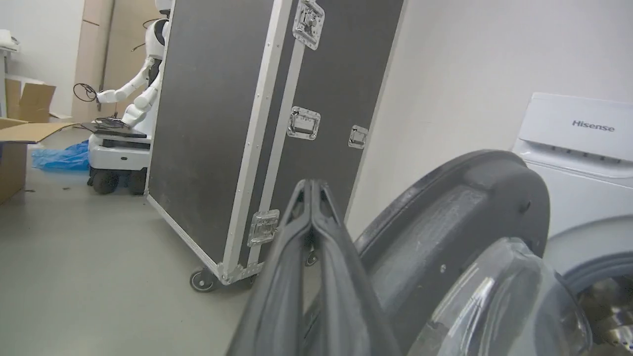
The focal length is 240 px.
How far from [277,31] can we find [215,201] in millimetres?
581

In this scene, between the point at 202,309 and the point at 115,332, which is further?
the point at 202,309

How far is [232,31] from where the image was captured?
0.803 m

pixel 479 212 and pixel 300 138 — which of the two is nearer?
pixel 479 212

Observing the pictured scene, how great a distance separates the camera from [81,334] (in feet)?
2.082

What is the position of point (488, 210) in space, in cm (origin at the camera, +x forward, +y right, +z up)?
(20.6, 15.1, -3.3)

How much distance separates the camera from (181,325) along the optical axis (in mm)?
761

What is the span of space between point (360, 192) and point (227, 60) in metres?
0.883

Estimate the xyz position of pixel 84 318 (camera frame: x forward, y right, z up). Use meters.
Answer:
(0.684, -0.694, -0.440)

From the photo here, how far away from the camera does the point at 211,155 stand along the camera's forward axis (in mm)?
868

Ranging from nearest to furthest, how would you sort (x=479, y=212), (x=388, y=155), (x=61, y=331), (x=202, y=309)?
(x=479, y=212) → (x=61, y=331) → (x=202, y=309) → (x=388, y=155)

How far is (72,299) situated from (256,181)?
0.707 m

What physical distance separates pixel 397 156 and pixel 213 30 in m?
0.953

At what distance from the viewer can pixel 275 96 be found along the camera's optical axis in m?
0.734

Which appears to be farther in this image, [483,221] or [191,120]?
[191,120]

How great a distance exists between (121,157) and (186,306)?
1.161 metres

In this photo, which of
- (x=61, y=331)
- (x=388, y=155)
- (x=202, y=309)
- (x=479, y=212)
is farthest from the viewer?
(x=388, y=155)

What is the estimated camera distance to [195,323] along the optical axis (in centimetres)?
78.3

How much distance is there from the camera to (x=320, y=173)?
3.323 ft

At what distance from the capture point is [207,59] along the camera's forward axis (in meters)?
0.904

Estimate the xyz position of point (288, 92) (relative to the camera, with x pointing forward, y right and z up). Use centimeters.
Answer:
(76.4, -8.5, 25.2)

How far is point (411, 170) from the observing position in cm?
114.0

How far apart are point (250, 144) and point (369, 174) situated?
0.737m
